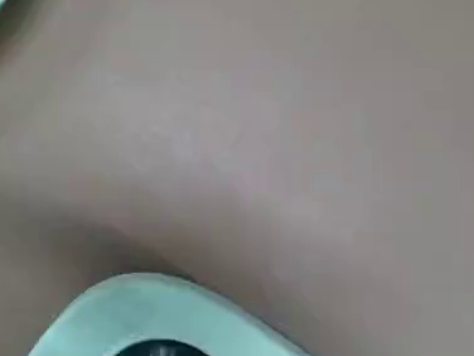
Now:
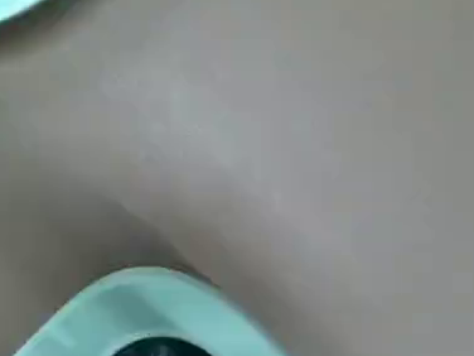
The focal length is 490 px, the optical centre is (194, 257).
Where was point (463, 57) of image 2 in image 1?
[402, 8]
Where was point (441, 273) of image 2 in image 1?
[423, 226]
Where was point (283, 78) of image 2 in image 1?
[227, 65]
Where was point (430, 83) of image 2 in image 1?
[374, 41]
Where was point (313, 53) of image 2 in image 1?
[252, 34]
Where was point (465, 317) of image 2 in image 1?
[456, 265]
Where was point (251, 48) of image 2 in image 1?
[190, 42]
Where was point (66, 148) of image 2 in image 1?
[29, 174]
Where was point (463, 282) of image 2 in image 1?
[447, 230]
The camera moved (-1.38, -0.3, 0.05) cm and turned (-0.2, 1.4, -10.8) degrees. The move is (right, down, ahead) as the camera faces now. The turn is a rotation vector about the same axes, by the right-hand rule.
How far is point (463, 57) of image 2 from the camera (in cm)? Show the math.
Match in image 1: (402, 8)
Lens distortion: small
Without the rotation = (402, 8) rotated by (0.2, -1.4, 10.8) degrees = (431, 51)
Parallax in x = 431 - 463 = -32 px
Pixels from centre = 431 - 194 = 237 px
Depth = (focal length * move right - pixels from centre * move ahead) / parallax = (490 * (-1.38) - 237 * 0.05) / (-32) = (-676.2 - 11.85) / (-32) = -688.05 / (-32) = 21.5 cm
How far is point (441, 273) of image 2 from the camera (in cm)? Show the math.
Match in image 1: (423, 226)
Lens distortion: small
Without the rotation = (423, 226) rotated by (0.2, -1.4, 10.8) degrees = (411, 267)
Parallax in x = 411 - 441 = -30 px
Pixels from centre = 411 - 194 = 217 px
Depth = (focal length * move right - pixels from centre * move ahead) / parallax = (490 * (-1.38) - 217 * 0.05) / (-30) = (-676.2 - 10.85) / (-30) = -687.05 / (-30) = 22.9 cm
